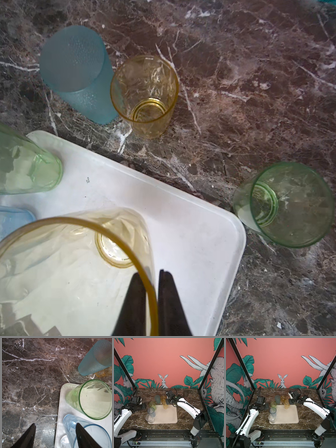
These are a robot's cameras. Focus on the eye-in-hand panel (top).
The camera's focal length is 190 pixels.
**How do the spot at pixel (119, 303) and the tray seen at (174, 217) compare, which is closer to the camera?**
the spot at pixel (119, 303)

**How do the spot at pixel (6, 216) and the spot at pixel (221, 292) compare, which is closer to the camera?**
the spot at pixel (6, 216)

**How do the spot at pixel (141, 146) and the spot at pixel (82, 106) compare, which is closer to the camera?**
the spot at pixel (82, 106)

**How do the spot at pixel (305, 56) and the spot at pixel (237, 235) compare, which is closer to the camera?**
the spot at pixel (237, 235)

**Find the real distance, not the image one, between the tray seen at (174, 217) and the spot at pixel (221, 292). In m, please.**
0.116 meters

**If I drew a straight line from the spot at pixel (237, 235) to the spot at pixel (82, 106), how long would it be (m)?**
0.272 meters

